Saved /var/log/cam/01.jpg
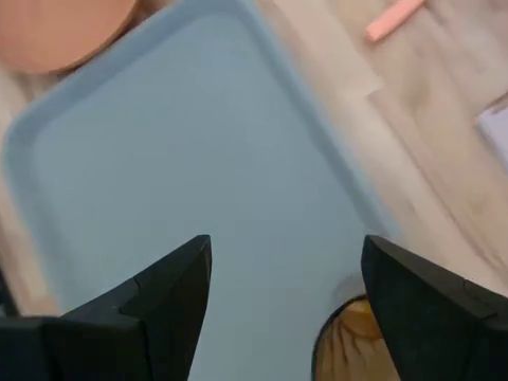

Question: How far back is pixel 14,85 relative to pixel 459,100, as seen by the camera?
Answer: 12.4 centimeters

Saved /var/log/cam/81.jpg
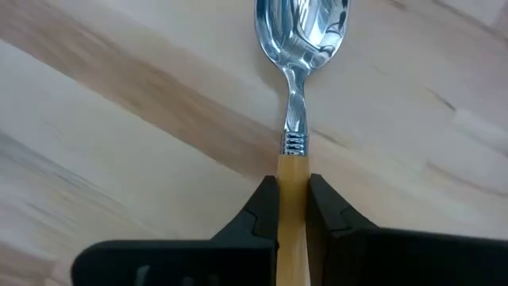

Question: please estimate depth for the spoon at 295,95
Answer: 11.8 centimeters

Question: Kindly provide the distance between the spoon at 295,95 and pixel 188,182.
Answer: 7.2 centimeters

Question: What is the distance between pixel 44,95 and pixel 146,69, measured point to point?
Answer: 5.8 centimeters

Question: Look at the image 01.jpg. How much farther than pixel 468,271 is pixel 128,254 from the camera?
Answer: 7.6 centimeters

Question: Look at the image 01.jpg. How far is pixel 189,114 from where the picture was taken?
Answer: 39.4 centimeters

